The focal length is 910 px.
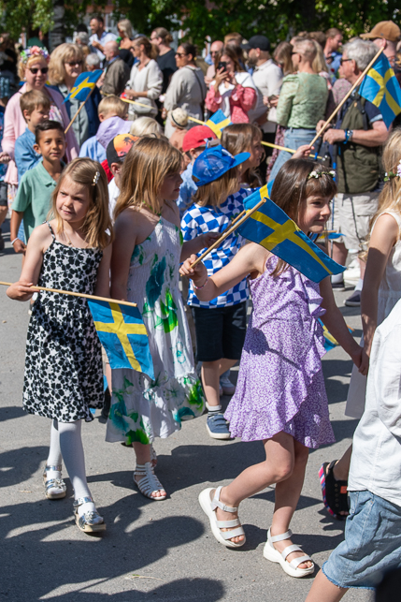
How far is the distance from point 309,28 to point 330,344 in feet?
67.0

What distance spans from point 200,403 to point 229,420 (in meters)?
0.86

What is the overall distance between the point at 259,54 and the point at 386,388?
31.8 feet

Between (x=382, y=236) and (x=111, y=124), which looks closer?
(x=382, y=236)

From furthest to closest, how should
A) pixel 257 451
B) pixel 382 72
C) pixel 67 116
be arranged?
pixel 67 116 > pixel 382 72 > pixel 257 451

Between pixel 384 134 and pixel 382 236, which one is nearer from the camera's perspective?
pixel 382 236

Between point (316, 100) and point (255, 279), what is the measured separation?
5429 millimetres

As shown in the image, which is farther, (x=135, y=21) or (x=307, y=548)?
(x=135, y=21)

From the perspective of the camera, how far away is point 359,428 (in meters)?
3.12

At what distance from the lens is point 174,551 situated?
14.2 feet

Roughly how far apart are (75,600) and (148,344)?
121 cm

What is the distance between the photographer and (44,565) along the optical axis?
411cm

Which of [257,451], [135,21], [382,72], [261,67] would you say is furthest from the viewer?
[135,21]

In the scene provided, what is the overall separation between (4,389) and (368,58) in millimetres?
4599

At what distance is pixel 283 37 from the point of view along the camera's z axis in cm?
2398

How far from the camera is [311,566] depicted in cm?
414

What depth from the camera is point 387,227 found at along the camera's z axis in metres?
4.39

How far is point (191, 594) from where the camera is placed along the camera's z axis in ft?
12.8

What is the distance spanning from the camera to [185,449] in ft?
18.6

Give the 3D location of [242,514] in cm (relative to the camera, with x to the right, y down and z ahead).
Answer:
(23, 114, 483)

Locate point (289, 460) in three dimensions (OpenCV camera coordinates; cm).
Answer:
(39, 71, 405)

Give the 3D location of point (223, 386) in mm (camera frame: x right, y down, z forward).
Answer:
(166, 606, 6500)

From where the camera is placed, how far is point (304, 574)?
13.5 ft
